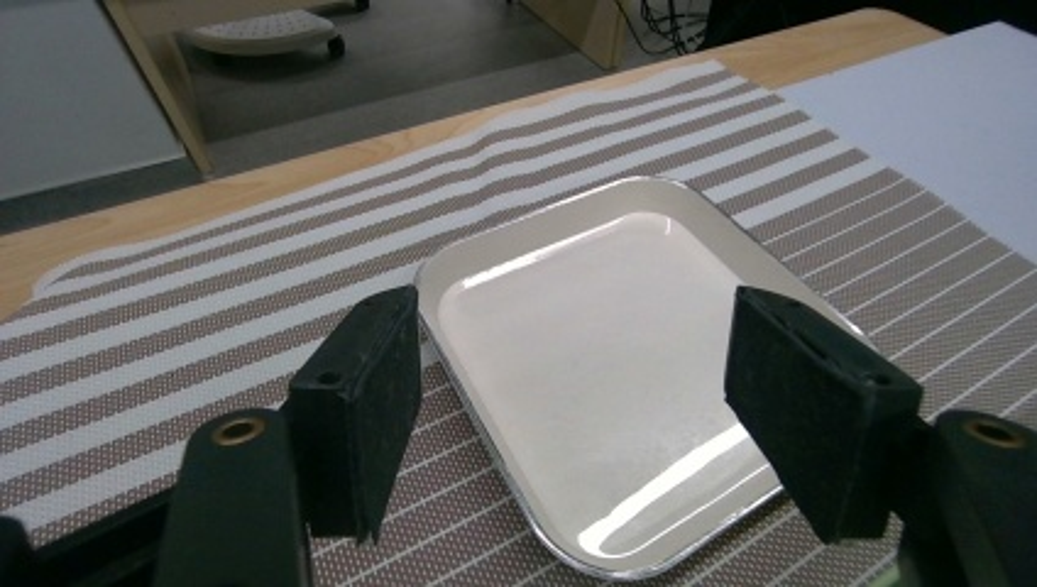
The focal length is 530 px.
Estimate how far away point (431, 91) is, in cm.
147.4
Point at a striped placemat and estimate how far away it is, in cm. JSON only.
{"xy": [162, 336], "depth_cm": 22.5}
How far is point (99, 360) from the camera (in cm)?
21.7
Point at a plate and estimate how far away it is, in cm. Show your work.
Location: (578, 299)
Edges: (564, 201), (740, 514)
Size in pixels = sqrt((740 - 564)^2 + (514 - 201)^2) = 359 px
Actual size: about 15.6 cm
Depth = focal length * actual size / size in pixels = 530 * 15.6 / 359 = 23.0 cm
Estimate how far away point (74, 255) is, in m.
0.278
